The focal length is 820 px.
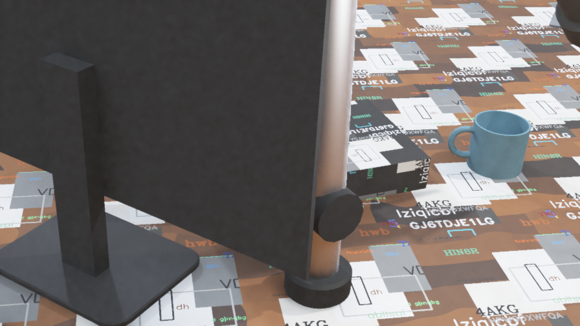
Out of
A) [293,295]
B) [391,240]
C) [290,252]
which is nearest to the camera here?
[290,252]

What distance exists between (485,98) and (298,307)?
70.5 centimetres

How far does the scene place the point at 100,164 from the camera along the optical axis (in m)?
0.929

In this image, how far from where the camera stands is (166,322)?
93.8 centimetres

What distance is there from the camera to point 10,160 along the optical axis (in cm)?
123.4

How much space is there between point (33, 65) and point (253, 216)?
31.5 centimetres

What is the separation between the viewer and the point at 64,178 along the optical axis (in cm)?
93.7

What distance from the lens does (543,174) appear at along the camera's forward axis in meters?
1.277

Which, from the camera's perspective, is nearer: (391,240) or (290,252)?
(290,252)

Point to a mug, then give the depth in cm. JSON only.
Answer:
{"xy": [494, 147], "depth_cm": 123.2}

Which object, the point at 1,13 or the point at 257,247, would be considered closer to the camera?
the point at 257,247

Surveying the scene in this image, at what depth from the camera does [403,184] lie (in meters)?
1.201

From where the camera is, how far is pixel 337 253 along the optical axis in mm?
960

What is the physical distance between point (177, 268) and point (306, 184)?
0.973ft

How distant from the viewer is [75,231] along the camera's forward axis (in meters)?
0.969

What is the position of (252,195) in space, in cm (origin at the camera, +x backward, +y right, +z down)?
(-82.6, -3.8, 3.2)

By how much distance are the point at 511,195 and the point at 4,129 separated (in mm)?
720

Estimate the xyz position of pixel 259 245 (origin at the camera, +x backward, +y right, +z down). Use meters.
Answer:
(-0.850, -0.031, 0.086)
